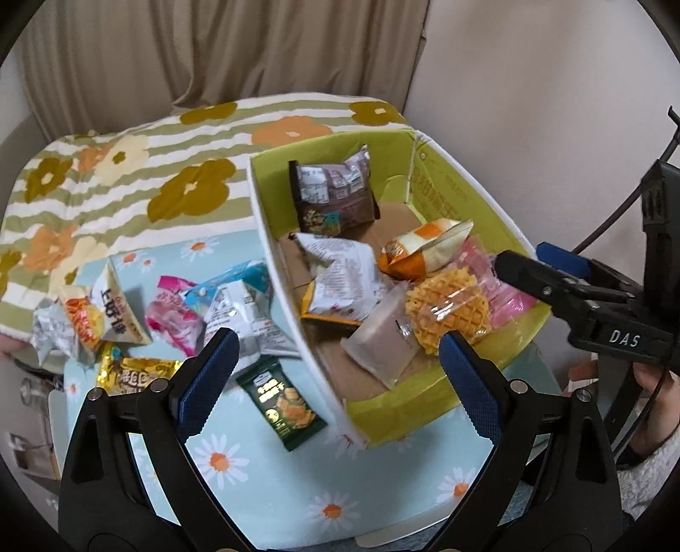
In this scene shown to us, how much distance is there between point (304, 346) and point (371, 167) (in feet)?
0.942

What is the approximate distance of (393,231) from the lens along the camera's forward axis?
1.259ft

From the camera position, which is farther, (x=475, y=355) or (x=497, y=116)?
(x=497, y=116)

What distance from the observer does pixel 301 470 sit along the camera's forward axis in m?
0.202

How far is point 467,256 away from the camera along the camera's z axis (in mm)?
277

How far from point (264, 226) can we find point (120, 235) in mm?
598

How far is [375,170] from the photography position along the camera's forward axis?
14.62 inches

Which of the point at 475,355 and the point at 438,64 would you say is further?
the point at 438,64

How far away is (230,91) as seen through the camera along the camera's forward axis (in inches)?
40.45

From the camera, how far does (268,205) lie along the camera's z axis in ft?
1.012

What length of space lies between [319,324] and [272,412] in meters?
0.110

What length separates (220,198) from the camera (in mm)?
645

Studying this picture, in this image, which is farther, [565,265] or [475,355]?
[565,265]

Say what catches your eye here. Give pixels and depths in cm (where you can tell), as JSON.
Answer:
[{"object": "floral blanket", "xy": [128, 178], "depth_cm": 65.9}, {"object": "clear-wrapped waffle", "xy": [447, 307]}, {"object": "yellow pack", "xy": [128, 374], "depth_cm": 19.6}, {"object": "table", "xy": [272, 480]}, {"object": "dark green cracker pack", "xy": [283, 404], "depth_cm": 23.6}, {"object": "pale pink packet", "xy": [381, 346], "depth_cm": 24.1}]

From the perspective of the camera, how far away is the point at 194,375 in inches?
2.84

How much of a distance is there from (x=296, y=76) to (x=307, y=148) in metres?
1.108

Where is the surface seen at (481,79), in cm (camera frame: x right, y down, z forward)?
(52.7, -67.5, 69.4)

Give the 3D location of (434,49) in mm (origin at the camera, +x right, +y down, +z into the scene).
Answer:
(436, -975, 857)
